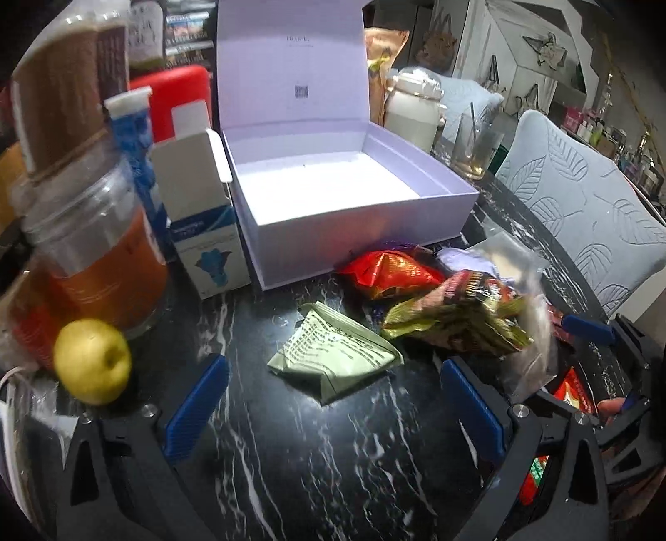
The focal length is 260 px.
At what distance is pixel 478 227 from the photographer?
0.930 feet

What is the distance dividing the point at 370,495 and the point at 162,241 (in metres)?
0.227

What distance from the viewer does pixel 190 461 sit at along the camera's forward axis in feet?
0.333

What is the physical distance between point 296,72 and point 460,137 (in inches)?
11.66

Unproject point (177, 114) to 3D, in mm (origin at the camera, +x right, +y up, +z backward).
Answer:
(-130, 141, -152)

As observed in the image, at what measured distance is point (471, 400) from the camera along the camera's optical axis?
77 millimetres

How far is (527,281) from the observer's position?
18.9cm

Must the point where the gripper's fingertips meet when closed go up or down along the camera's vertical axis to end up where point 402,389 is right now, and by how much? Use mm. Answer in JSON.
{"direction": "down", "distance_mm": 34}

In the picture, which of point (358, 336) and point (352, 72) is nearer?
point (358, 336)

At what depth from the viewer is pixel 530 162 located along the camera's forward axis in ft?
1.270

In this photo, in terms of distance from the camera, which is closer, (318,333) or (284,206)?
(318,333)

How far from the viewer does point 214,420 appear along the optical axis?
0.398 ft

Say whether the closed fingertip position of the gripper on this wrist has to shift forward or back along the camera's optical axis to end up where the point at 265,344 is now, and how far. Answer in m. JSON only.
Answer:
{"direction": "forward", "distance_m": 0.028}

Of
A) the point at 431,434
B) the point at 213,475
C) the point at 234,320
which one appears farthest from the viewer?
the point at 234,320

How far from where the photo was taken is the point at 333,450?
12.0 cm

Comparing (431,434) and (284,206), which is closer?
(431,434)

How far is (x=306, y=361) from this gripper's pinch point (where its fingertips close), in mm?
16

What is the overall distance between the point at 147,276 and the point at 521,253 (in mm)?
304

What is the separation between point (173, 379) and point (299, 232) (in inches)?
5.01

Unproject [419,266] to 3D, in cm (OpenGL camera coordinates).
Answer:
(6.3, 1.0, -17.5)

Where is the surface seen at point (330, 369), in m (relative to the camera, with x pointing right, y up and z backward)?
(-0.001, -0.046, -0.127)

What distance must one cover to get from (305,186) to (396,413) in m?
0.250

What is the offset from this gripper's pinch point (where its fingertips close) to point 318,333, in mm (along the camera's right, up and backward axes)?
(-7, 4, -19)

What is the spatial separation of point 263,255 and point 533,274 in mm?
236

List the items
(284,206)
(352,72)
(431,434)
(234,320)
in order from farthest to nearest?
(352,72) > (284,206) > (234,320) > (431,434)

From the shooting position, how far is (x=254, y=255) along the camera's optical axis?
0.182 meters

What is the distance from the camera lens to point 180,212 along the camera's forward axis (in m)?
0.117
